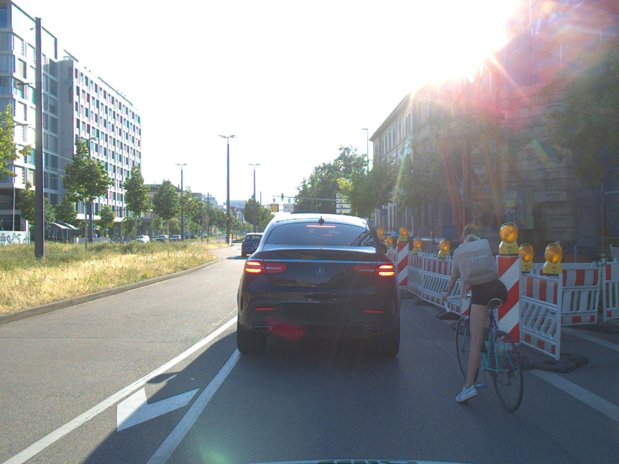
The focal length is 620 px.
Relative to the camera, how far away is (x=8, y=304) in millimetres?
11583

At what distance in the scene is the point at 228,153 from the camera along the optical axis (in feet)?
242

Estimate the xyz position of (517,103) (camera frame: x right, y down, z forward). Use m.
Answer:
(5.71, -3.37, 16.93)

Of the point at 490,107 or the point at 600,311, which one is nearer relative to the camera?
the point at 600,311

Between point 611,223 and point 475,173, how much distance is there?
4.01 metres

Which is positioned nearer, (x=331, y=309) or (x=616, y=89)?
(x=331, y=309)

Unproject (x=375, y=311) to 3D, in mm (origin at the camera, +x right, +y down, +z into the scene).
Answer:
(739, 848, 6990)

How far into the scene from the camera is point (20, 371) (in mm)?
6871

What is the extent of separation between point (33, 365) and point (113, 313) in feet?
14.1

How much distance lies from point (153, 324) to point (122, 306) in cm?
258

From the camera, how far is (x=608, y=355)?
7992mm

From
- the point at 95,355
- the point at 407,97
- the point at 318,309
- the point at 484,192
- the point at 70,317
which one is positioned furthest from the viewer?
the point at 407,97

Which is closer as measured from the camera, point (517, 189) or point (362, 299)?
point (362, 299)

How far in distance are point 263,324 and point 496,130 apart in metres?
9.79

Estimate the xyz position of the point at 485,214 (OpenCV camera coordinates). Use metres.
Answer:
(4.46, -0.44, 15.70)

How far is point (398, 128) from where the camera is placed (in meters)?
58.4

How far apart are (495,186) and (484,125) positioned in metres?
2.18

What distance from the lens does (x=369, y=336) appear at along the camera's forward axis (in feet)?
25.9

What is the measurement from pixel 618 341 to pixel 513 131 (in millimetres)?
8991

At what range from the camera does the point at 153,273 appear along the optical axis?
62.5ft

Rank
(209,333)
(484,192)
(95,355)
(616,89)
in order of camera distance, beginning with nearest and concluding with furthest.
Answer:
1. (95,355)
2. (209,333)
3. (616,89)
4. (484,192)

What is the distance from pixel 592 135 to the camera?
481 inches

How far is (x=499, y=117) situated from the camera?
15.2 meters
